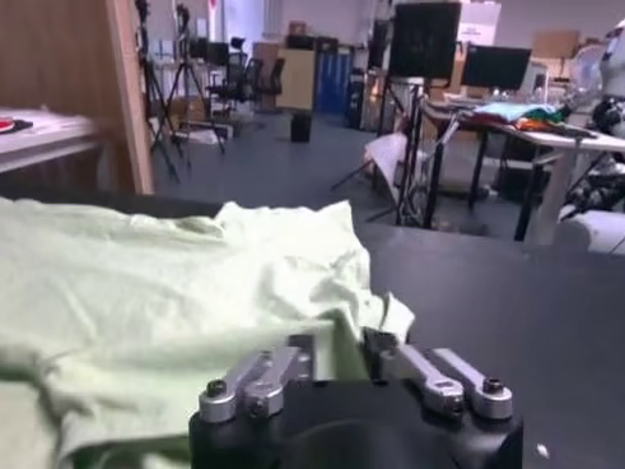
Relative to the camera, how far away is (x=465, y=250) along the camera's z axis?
0.457 meters

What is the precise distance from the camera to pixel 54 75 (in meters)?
1.365

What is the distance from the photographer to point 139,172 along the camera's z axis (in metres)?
1.077

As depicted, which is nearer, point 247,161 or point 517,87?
point 517,87

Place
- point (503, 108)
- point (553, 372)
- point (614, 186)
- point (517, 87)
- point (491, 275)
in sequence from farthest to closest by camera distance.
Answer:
1. point (517, 87)
2. point (503, 108)
3. point (614, 186)
4. point (491, 275)
5. point (553, 372)

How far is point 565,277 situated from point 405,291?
0.576 feet

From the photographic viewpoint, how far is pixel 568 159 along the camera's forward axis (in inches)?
53.11

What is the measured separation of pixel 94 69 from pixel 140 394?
1.424 meters

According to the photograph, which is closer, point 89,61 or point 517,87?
point 89,61

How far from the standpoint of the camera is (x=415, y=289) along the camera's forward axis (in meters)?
0.375

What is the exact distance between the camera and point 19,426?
0.727 ft

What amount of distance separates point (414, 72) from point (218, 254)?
183.6 centimetres

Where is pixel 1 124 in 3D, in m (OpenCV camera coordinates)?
(-0.655, -0.232, 0.892)

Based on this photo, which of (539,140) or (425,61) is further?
(425,61)

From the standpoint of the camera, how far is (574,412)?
249mm

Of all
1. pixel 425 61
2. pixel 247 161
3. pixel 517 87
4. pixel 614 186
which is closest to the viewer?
pixel 614 186

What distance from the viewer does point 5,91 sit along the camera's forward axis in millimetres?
1372

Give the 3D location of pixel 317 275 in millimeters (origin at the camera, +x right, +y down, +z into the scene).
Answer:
(5, 37, 374)

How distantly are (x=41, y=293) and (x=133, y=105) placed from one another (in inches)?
33.31

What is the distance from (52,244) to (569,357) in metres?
0.461

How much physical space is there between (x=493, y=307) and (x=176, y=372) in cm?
25.8

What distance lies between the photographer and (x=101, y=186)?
1191 millimetres

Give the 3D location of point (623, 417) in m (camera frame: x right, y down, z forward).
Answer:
(0.190, 0.111, 0.248)
